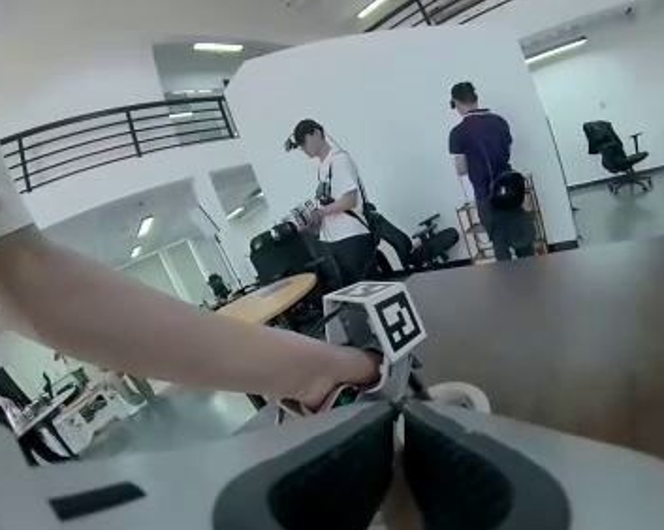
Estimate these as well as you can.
1. What distance is the tape at [456, 397] from the camera at? (Unit: m) No need to be exact.
0.3
2. From the camera's viewpoint, is point [597, 288] closer in than point [397, 21]? Return a boolean.
true
3. the camera and point [173, 123] less than 2 metres apart? Return a boolean.
false
4. Find the distance between point [488, 222] and the tape at [456, 397]. (Unit: m) No need to be exact.
1.8
5. In three-dimensional space, how far apart are point [209, 162] and point [296, 393]? (Unit: m) No need to be exact.
4.7
6. Nearer to camera: point [488, 222], or point [296, 393]?
point [296, 393]
